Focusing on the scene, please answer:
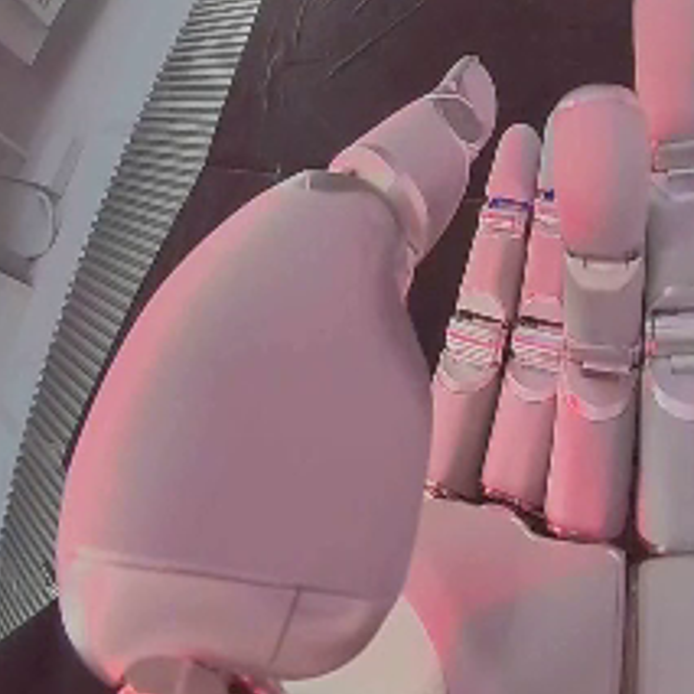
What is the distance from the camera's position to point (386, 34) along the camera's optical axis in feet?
3.046

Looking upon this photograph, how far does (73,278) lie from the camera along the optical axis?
1275 mm

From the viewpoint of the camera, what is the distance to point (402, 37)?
2.968 ft

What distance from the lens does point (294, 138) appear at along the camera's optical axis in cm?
97.8

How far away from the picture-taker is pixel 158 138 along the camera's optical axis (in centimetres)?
124.0

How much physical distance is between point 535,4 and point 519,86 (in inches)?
7.63

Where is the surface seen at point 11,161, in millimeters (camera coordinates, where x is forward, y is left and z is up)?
(1512, 1441, 550)

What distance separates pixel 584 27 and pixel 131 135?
1.359 meters

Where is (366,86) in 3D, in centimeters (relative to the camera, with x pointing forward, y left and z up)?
(92.0, -3.9, 46.8)

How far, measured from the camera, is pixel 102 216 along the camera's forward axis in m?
1.282

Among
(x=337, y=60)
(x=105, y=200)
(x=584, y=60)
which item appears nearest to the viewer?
(x=584, y=60)

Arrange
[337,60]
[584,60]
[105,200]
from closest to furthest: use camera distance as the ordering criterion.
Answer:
1. [584,60]
2. [337,60]
3. [105,200]

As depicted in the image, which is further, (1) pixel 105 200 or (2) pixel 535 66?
(1) pixel 105 200

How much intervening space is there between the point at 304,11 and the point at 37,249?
45.39 inches

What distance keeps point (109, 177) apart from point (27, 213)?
19.40 inches

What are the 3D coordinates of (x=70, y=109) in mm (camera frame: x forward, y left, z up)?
(1469, 1127, 699)

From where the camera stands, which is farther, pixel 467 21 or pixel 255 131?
pixel 255 131

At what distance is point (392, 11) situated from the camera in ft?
3.074

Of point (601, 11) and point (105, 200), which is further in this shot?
point (105, 200)

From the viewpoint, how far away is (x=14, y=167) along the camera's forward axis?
152.7 centimetres

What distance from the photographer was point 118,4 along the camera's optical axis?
1.486 m

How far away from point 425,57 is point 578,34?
0.338 meters

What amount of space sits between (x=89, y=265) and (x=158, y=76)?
22.29 inches
